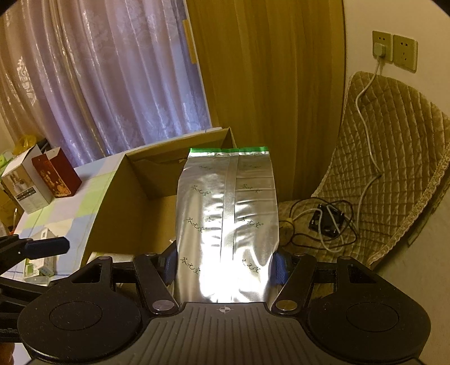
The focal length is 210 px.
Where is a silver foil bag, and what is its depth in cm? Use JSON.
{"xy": [227, 212], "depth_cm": 13.0}
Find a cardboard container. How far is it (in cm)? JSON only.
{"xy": [135, 219], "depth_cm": 36.5}
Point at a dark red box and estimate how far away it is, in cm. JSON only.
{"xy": [52, 165], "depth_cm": 44.2}
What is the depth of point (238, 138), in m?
0.70
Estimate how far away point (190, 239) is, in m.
0.12
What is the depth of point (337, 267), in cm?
7.6
